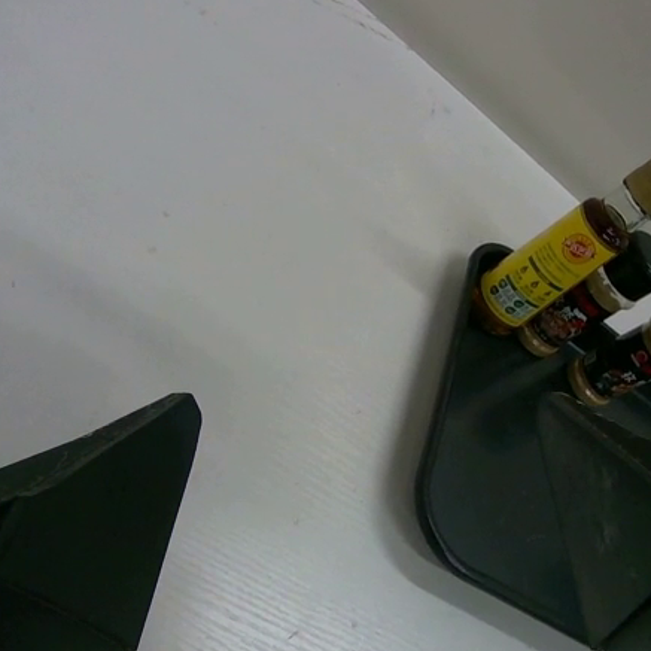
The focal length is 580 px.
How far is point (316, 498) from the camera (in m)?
0.267
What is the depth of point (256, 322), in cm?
29.4
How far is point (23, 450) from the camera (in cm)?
20.9
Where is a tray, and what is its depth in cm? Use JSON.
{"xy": [481, 489], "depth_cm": 32.9}
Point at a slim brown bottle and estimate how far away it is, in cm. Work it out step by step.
Location: (535, 274)
Endpoints: (562, 217), (598, 266)
Size in pixels = √((598 - 562)² + (266 - 217)²) = 61 px
True size ≈ 3.6 cm
Depth = focal length · true size / size in pixels = 580 · 3.6 / 61 = 34.2 cm
